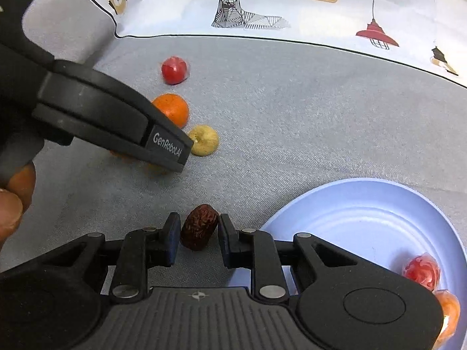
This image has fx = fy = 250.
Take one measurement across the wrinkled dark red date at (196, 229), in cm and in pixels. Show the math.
Real span ≈ 3.0 cm
Edges: (187, 247), (210, 205)
Span in pixels = √((210 − 187)² + (247 − 205)²) = 48 px
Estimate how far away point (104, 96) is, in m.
0.065
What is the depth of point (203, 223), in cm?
14.2
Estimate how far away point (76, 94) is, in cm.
6.0
